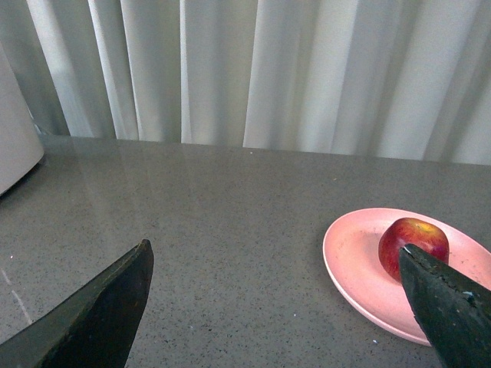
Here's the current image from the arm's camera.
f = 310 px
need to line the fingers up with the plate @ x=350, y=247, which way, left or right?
Right
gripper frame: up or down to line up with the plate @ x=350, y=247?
Down
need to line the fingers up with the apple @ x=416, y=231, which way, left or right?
Right
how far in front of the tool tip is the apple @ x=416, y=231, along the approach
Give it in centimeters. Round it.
21 cm
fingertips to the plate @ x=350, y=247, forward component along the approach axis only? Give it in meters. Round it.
0.26 m
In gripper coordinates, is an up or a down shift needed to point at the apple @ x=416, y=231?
Down
